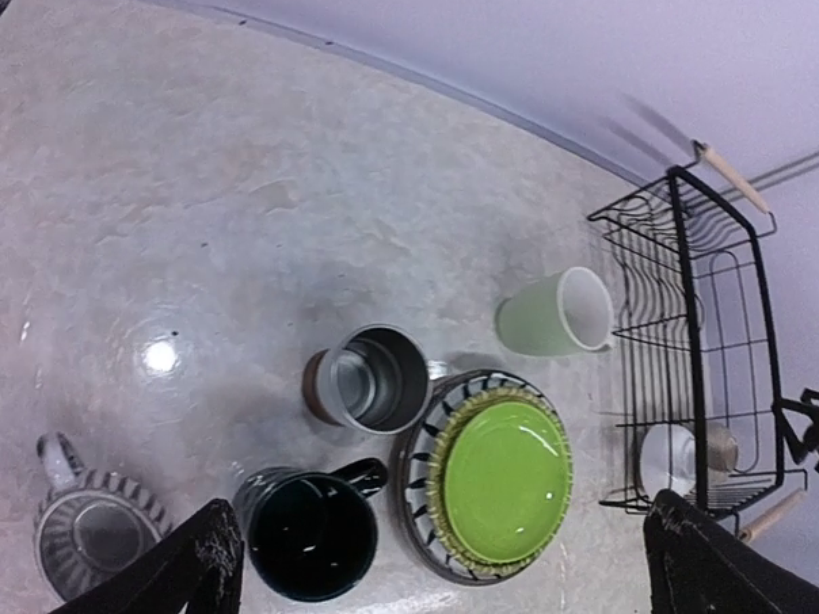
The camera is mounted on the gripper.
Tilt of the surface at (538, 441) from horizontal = 12°
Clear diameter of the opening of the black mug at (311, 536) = 80 mm
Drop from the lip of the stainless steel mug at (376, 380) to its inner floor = 76 mm
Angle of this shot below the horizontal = 57°
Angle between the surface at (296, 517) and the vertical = 64°
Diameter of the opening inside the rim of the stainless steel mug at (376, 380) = 70 mm
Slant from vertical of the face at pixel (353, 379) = 83°
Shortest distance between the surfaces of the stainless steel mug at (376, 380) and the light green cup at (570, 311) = 137 mm
